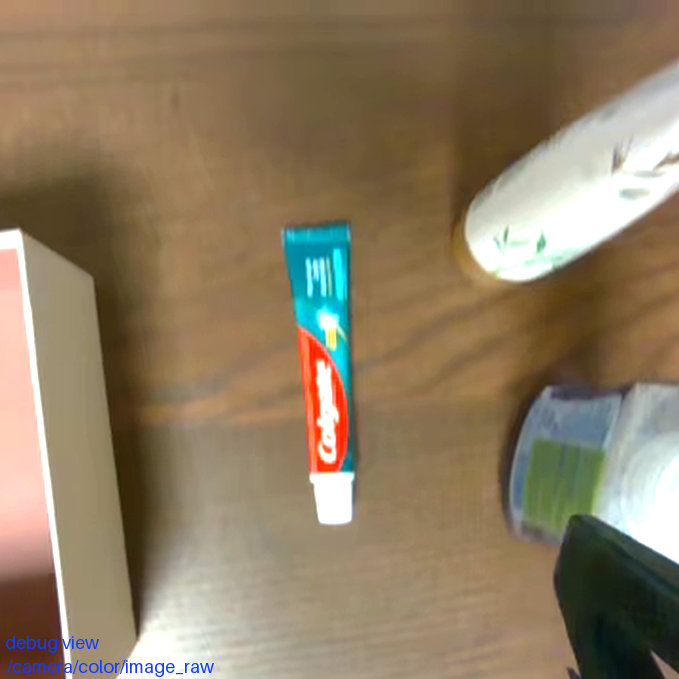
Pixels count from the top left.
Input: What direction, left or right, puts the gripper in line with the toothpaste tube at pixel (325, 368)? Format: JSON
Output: {"estimate": "right"}
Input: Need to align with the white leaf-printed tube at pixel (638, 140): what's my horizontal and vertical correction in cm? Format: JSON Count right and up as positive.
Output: {"right_cm": 9.9, "up_cm": 5.2}
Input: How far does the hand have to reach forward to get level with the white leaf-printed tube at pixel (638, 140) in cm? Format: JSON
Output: {"estimate_cm": 9.2}
